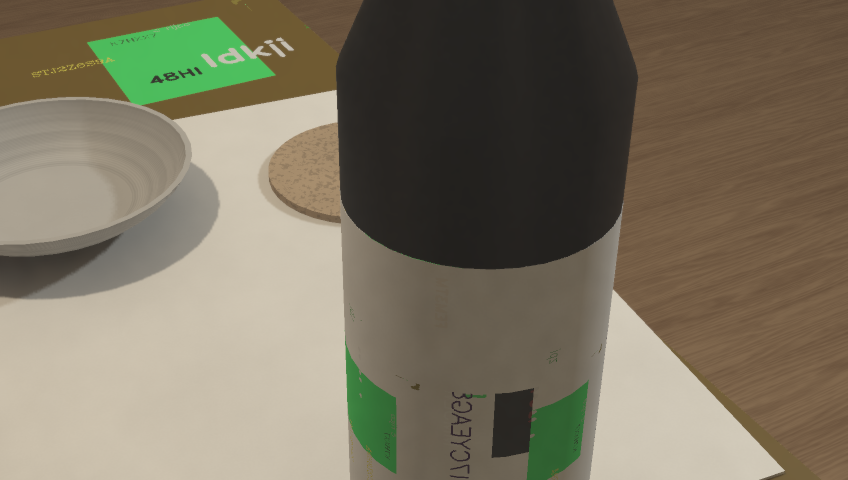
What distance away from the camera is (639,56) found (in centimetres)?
233.7

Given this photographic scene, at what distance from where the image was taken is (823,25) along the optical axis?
8.104 feet

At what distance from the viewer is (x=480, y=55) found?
0.265 metres

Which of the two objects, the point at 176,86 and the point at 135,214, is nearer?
the point at 135,214

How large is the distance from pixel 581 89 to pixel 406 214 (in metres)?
0.051

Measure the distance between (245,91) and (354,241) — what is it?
1.341 feet

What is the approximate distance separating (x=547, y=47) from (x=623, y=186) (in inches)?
2.11

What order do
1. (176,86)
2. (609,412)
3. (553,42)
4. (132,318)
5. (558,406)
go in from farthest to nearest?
(176,86) → (132,318) → (609,412) → (558,406) → (553,42)

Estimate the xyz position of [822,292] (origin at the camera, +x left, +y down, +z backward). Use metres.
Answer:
(-0.568, 0.075, -1.692)

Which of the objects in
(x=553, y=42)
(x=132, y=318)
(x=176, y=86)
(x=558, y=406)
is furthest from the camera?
(x=176, y=86)

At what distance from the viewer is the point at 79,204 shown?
1.914 feet

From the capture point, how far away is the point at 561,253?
29.2 cm

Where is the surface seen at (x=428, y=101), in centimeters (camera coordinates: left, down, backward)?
(-0.1, -3.1, -27.0)

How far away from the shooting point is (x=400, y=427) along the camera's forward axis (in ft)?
1.071

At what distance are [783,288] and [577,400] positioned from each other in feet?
4.760

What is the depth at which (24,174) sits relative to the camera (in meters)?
0.606

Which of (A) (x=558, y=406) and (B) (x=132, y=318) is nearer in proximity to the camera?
(A) (x=558, y=406)

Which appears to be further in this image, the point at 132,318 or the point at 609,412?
the point at 132,318

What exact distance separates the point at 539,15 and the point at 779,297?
4.923 feet

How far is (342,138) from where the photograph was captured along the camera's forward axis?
0.299m

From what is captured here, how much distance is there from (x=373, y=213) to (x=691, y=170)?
174.3cm

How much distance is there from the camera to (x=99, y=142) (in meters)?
0.620

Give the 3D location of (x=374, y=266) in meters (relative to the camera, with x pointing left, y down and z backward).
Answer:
(0.013, 0.007, -0.303)
